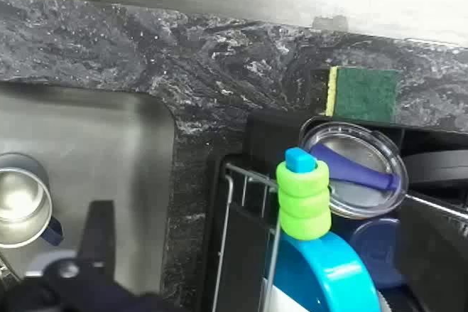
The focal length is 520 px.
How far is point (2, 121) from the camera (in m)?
0.640
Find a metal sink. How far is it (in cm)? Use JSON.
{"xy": [106, 133], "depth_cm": 67.4}
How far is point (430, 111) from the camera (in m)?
0.608
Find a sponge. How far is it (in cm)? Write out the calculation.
Pixel: (367, 92)
Opposite edges: (328, 91), (399, 97)
Size in the image = sqrt((399 - 328)^2 + (97 - 91)^2) = 71 px
Physical size: about 8.2 cm
Depth = focal length * physical size / size in the image = 520 * 8.2 / 71 = 60.1 cm
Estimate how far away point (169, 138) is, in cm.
56.6
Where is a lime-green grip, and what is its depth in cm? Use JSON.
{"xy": [303, 197], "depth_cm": 37.1}
